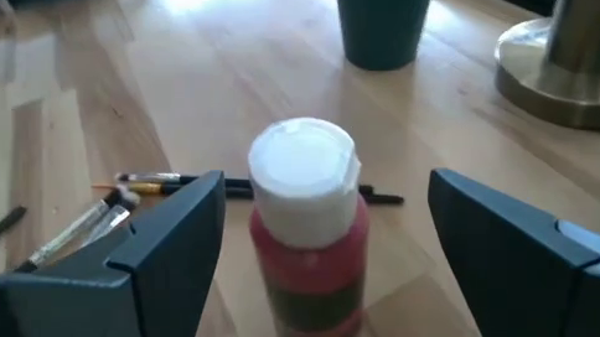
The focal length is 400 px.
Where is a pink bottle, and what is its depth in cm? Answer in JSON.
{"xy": [309, 218], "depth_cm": 9.2}
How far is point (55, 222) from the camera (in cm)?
21.0
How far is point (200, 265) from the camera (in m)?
0.083
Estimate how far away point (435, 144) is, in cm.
23.2
